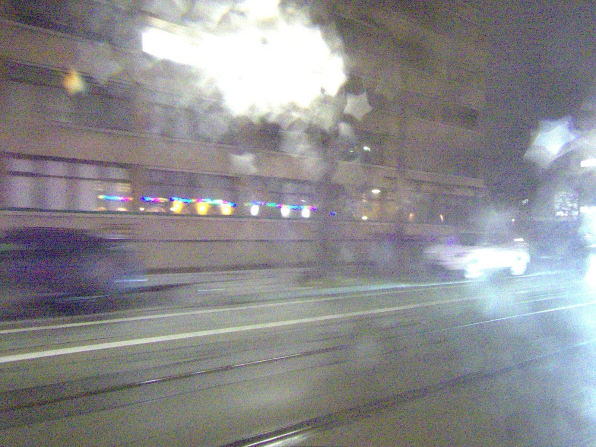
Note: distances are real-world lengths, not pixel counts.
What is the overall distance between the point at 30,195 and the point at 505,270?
21698 mm

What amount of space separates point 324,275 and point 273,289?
178 centimetres

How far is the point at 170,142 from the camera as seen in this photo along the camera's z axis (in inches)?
824

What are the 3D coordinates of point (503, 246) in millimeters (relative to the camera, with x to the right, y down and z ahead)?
(7444, 797, 12954)

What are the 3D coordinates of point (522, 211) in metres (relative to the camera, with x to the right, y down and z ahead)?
(9.68, -0.50, 15.35)

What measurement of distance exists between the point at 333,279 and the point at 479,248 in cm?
573

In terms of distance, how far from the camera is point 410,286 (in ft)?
33.1

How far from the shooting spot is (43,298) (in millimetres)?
6671

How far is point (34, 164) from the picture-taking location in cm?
1851

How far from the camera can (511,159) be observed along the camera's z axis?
15133mm

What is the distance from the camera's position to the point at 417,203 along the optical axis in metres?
30.8

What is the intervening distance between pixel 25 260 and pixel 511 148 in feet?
57.6

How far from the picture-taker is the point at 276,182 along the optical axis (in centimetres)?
2458

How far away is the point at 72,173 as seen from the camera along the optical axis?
19006 mm

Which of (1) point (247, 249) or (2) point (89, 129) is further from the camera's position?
(2) point (89, 129)

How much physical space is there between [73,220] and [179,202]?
5236 mm

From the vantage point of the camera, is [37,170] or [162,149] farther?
[162,149]

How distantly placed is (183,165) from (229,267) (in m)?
10.3

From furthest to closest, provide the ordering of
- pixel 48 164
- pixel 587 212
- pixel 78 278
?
pixel 587 212, pixel 48 164, pixel 78 278

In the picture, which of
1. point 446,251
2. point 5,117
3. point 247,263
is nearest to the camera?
point 446,251

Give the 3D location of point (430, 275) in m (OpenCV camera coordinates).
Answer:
(4.57, 1.72, 12.47)

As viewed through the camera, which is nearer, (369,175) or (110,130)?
(110,130)

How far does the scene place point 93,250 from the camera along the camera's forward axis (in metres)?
7.26
